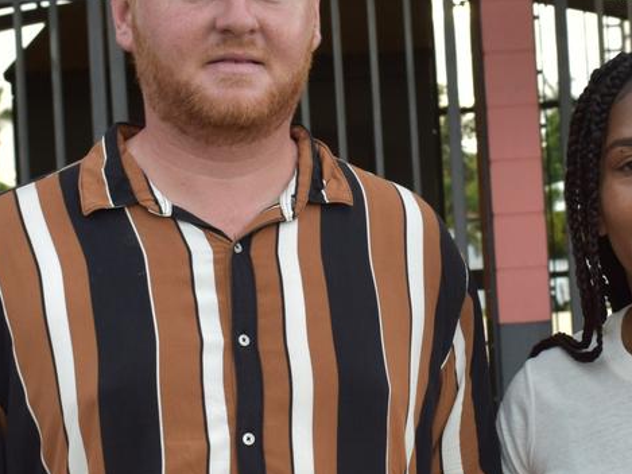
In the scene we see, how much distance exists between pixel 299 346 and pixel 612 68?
2.00ft

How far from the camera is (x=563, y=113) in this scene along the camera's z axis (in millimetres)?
5392

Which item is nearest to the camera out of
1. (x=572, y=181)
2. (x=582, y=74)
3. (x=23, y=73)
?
(x=572, y=181)

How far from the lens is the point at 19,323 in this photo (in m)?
1.70

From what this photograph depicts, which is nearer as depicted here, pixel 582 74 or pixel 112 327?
pixel 112 327

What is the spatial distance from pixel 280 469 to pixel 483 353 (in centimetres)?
39

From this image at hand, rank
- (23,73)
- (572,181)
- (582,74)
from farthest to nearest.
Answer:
1. (582,74)
2. (23,73)
3. (572,181)

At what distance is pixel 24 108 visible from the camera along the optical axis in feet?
19.6

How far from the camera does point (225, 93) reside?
1.73m

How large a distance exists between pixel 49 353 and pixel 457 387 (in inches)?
22.0

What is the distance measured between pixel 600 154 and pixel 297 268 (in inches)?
18.1

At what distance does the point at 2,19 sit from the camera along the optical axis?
9.23 metres

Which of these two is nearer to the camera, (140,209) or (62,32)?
(140,209)

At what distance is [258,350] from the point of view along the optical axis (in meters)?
1.74

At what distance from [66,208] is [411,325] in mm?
464

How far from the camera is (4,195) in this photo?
71.7 inches

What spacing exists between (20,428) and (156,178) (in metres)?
0.36

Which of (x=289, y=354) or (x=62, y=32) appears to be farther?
(x=62, y=32)

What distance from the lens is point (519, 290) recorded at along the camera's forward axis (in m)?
5.68

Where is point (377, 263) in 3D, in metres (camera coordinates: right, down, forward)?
(0.08, 0.03, 1.85)

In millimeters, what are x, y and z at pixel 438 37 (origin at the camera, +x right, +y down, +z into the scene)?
(918, -1491, 10528)

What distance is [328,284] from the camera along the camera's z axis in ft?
5.91

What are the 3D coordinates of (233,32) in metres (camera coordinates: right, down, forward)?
(-0.10, -0.24, 1.71)
